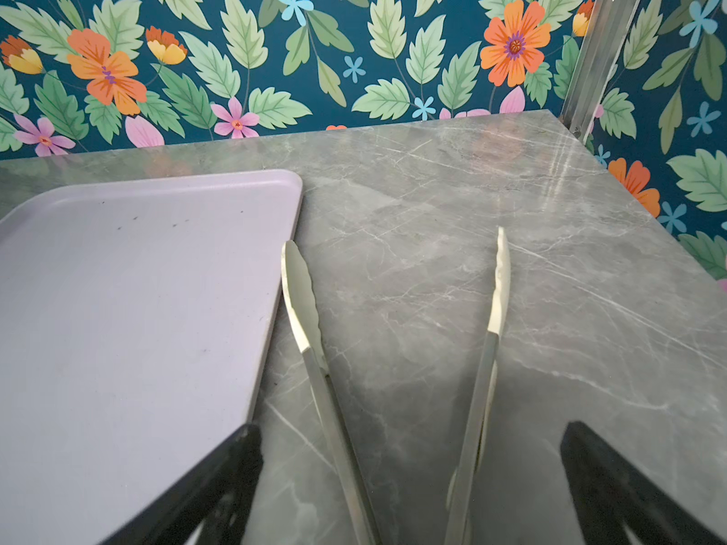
Taking depth into account, the spot at (449, 151) and the spot at (273, 458) are 320 millimetres apart.
Taking depth into account, the spot at (65, 74) and the spot at (370, 454) are 523 millimetres apart.
Taking depth into account, the spot at (87, 507) and the spot at (632, 307) are 327 millimetres apart.
The distance from the camera to the spot at (632, 307) is 188 millimetres.
In this photo, of the spot at (273, 458) and the spot at (65, 74), the more distant one is the spot at (65, 74).
Comparing how far the spot at (449, 151) and the spot at (370, 454) are from the camera, the farther is the spot at (449, 151).
The spot at (77, 101) sits 429 millimetres from the camera.
The spot at (87, 507) appears at a camera distance of 173 millimetres.
